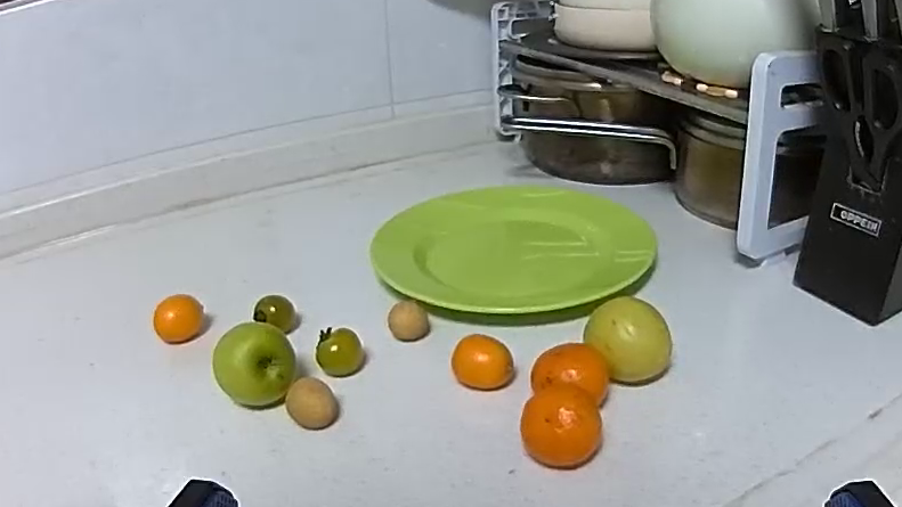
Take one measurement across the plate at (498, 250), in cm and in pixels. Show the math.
Actual size ~ 22.0 cm
Edges: (371, 251), (656, 251)
Size in pixels = 656 - 371 = 285 px
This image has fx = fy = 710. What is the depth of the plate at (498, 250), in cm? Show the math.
Distance from the camera = focal length * actual size / size in pixels = 710 * 22.0 / 285 = 54.8 cm
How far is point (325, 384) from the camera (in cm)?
38.3
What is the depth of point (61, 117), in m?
0.586
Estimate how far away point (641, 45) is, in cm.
64.0
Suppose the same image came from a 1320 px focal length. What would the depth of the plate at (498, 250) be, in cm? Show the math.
Distance from the camera = focal length * actual size / size in pixels = 1320 * 22.0 / 285 = 101.9 cm
